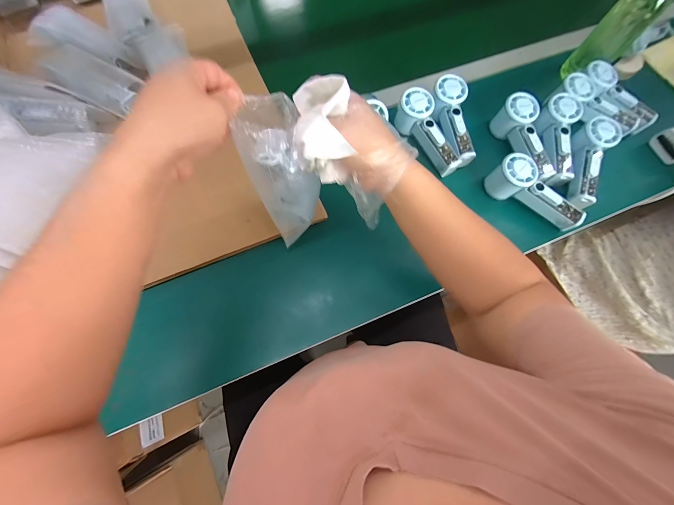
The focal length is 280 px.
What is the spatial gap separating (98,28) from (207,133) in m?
0.536

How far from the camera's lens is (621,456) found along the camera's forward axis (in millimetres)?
167

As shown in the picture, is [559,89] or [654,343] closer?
[559,89]

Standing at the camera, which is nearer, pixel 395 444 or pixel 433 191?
pixel 395 444

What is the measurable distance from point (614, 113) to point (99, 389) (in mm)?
799

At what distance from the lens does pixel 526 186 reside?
1.413 ft

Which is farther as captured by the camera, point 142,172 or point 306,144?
point 306,144

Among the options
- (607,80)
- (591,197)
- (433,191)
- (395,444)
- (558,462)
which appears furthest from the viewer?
(607,80)

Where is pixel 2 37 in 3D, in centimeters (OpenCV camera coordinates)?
(-65.4, -42.0, 55.5)

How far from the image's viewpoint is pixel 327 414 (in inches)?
9.17

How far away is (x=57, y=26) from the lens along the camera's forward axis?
506 millimetres

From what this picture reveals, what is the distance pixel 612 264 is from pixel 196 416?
1.282 meters

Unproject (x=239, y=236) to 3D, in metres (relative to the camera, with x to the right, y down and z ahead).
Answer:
(-0.152, -0.026, 0.445)

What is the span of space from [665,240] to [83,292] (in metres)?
0.996

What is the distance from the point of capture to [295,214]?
14.63 inches

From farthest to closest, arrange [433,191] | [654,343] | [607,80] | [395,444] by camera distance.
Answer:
[654,343] > [607,80] > [433,191] > [395,444]

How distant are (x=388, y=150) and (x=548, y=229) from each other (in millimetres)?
391

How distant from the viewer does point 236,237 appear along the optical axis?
44.4 centimetres

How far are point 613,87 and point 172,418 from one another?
1.374m

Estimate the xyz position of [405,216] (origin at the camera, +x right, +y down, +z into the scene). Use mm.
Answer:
(76, -40, 318)

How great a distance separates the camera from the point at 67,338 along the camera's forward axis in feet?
0.628

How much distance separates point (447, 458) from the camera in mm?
195

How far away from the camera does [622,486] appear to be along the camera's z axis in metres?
0.154
